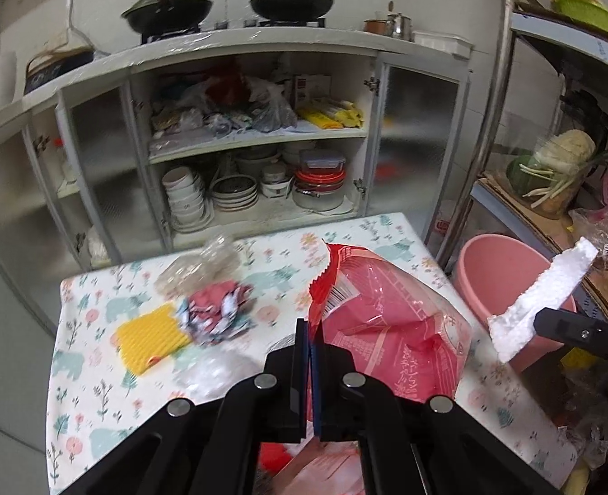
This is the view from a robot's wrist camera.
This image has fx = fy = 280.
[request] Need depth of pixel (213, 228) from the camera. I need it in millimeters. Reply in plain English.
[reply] Judging by eye, pixel (213, 228) is 1050 millimeters from the camera.
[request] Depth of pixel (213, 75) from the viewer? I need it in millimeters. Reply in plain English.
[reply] Seen from the camera, pixel (213, 75) lies at a depth of 883 millimeters.
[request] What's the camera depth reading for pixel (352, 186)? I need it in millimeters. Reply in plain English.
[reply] In this image, the depth of pixel (352, 186) is roughly 1132 millimeters.
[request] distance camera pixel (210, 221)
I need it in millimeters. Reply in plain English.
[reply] The depth of pixel (210, 221) is 1064 millimeters.
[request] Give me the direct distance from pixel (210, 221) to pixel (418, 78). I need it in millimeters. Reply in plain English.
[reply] The straight-line distance between pixel (210, 221) and pixel (418, 78) is 892 millimeters.
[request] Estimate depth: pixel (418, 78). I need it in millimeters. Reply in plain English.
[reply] The distance between the lens and pixel (418, 78) is 607 millimeters.
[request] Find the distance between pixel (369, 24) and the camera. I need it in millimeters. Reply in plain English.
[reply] The distance from the camera to pixel (369, 24) is 982 millimeters.
